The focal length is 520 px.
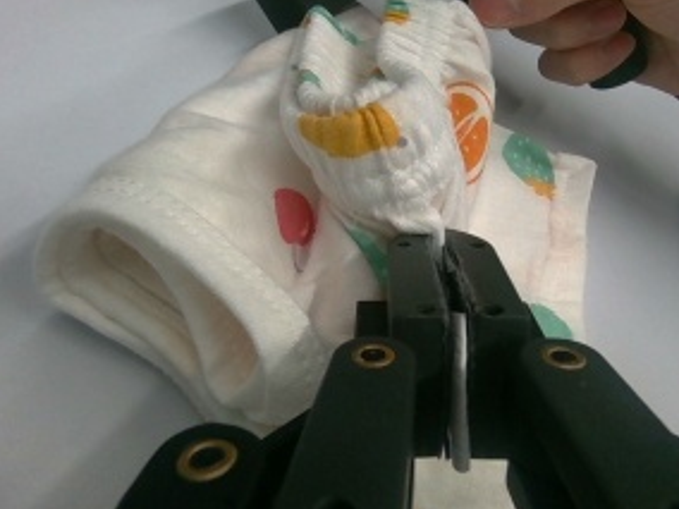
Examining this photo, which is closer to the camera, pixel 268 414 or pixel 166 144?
pixel 268 414

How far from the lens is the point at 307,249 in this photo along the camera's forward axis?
99mm

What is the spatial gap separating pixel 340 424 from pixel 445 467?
66 mm

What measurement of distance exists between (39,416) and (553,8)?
18.0cm

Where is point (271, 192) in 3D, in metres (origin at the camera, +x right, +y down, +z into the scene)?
(-0.012, -0.012, 0.098)

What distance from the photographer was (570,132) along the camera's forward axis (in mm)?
245

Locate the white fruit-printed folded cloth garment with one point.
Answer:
(242, 252)

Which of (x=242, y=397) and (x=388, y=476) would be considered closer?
(x=388, y=476)

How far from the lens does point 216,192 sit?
10.4 centimetres

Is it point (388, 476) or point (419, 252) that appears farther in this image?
point (419, 252)

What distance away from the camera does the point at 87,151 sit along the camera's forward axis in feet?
0.43

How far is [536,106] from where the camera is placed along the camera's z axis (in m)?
0.25

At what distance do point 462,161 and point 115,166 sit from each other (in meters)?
0.07

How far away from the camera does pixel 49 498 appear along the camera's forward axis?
0.09m

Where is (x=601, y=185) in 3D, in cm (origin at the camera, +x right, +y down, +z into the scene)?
(12.0, -3.2, 22.6)

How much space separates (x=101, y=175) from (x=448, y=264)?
0.06 m

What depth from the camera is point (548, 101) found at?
0.26m

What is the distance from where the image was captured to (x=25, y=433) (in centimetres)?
9.2
